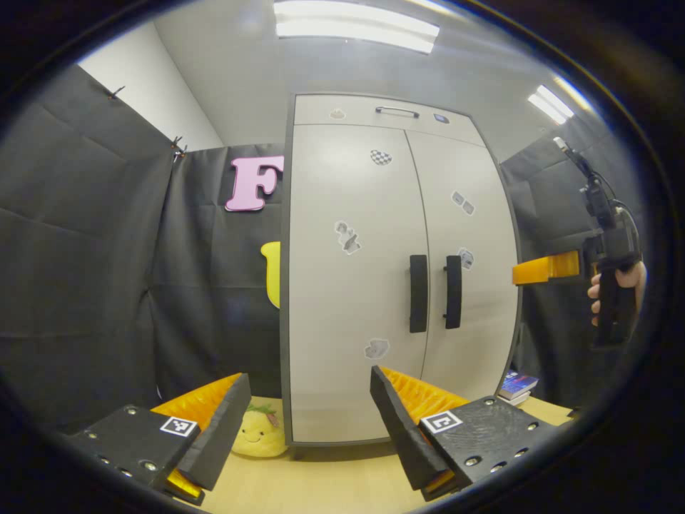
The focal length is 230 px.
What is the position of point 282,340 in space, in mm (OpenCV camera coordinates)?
(-105, 173, 381)

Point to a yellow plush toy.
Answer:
(259, 435)

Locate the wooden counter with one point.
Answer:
[321,485]

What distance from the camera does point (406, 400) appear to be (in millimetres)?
98

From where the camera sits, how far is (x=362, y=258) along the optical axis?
0.416 m

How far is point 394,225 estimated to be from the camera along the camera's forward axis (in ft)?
1.417

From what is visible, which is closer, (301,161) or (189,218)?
(301,161)

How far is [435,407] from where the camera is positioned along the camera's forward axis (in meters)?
0.085

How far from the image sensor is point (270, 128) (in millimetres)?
1877

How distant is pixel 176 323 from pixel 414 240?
0.917 metres

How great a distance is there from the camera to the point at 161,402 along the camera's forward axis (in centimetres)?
54.1

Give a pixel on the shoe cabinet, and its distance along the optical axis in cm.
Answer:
(393, 278), 42.0 cm

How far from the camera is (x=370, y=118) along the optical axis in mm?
474

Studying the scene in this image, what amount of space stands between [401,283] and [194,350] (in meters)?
0.856

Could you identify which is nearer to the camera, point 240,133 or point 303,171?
point 303,171

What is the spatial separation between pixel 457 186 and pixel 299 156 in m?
0.367

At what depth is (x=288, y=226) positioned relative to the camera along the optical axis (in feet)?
1.321

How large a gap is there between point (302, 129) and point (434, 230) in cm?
38.7

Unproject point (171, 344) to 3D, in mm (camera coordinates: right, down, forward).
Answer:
(-687, 418, 679)

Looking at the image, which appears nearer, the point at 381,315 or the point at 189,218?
the point at 381,315
